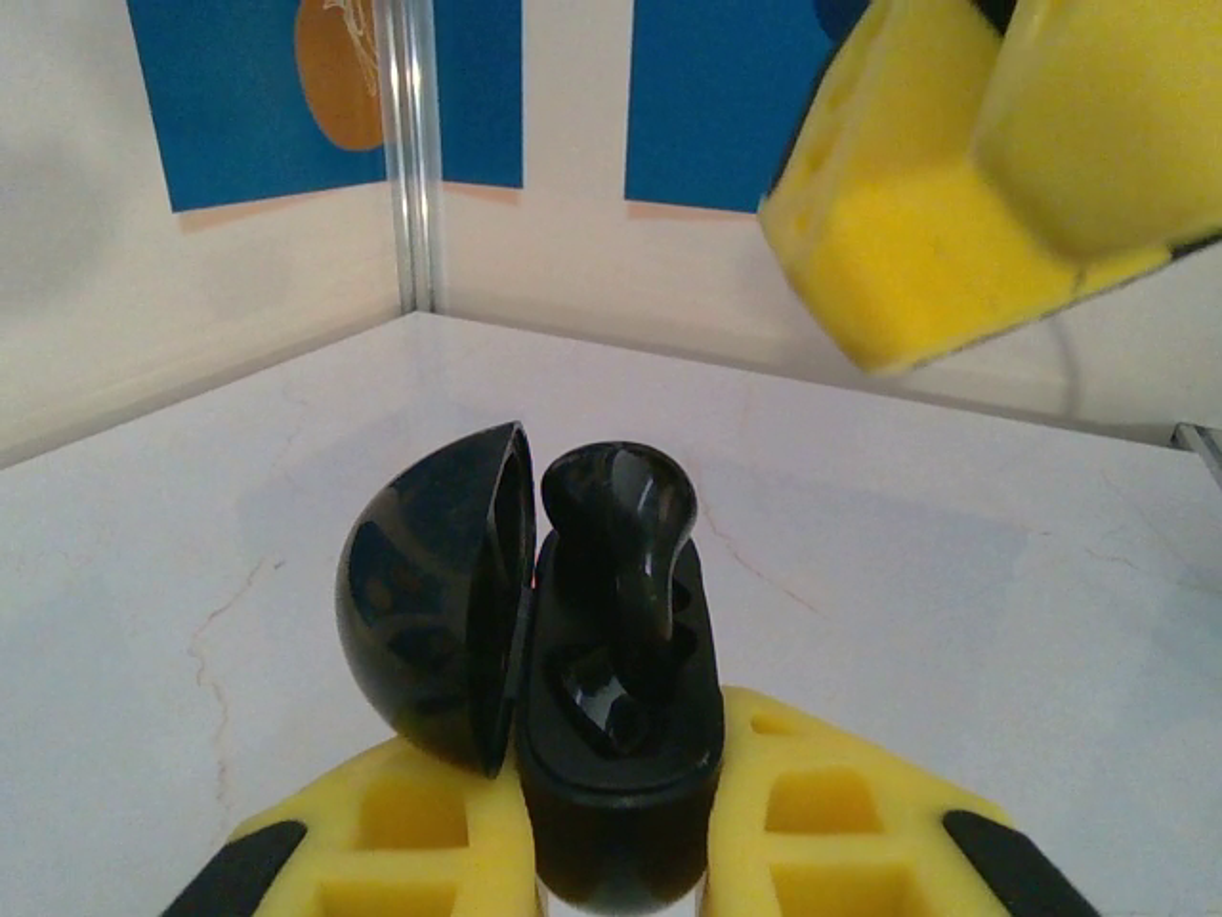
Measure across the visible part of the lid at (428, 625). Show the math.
True span: about 3.1 cm
Edge pixels: (412, 741), (454, 442)
Apparent span = sqrt((454 - 412)^2 + (741 - 442)^2) = 302 px
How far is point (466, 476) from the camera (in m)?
0.076
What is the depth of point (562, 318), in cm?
78.7
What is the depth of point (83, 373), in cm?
52.3
